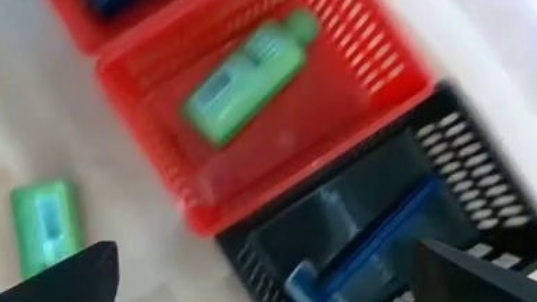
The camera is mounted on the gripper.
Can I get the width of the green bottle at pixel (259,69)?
Around 1.4 inches, I'd say.
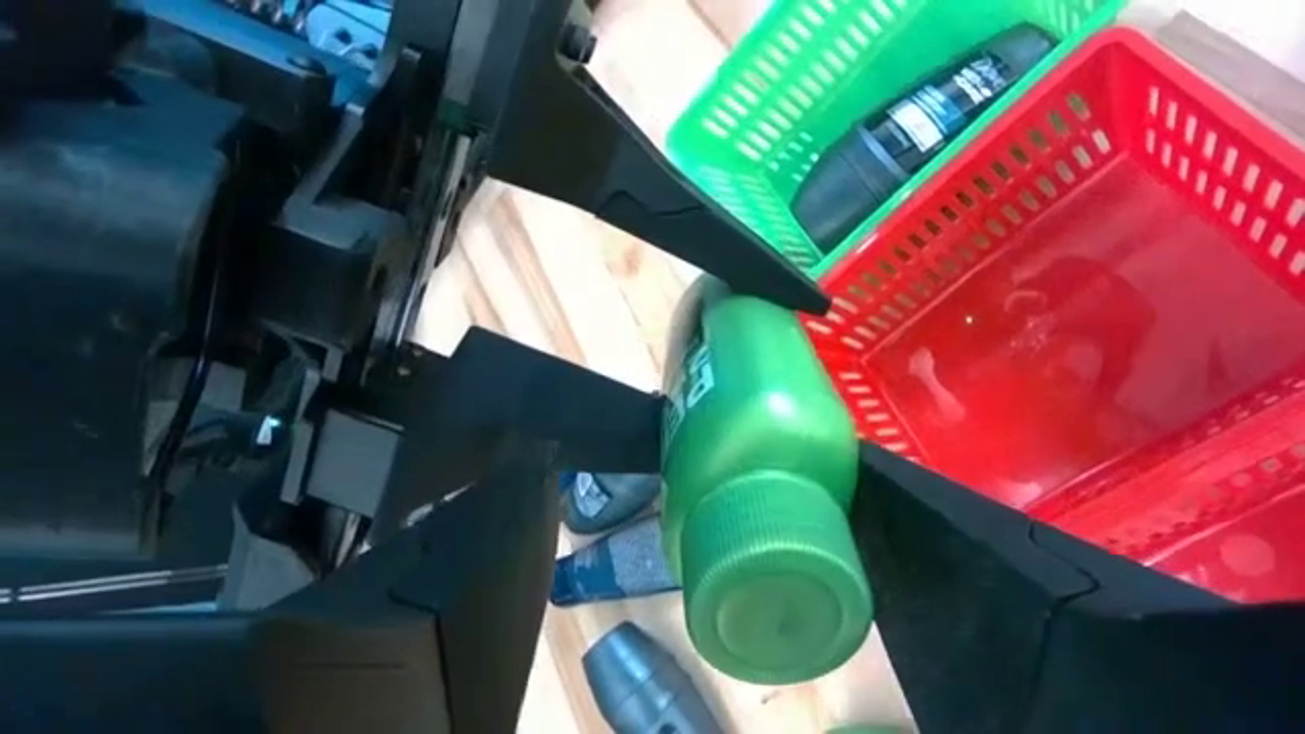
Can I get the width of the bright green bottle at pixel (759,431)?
Around 1.0 inches, I'd say.
